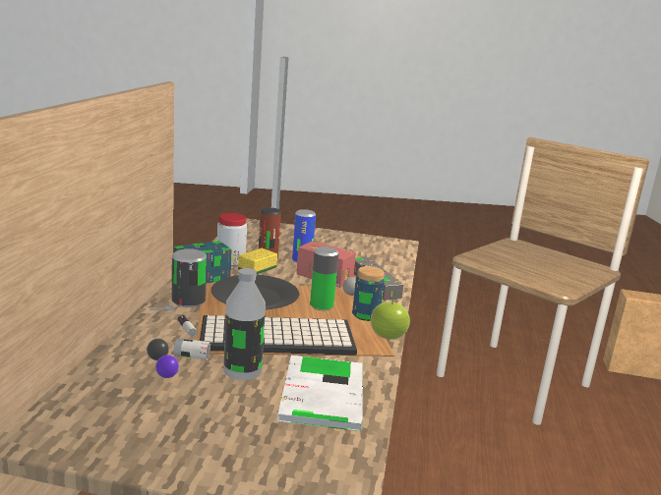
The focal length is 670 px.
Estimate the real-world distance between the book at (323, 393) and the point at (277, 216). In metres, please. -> 0.66 m
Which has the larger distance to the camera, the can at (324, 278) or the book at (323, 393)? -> the can
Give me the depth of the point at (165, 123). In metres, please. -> 1.96 m
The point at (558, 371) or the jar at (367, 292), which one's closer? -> the jar at (367, 292)
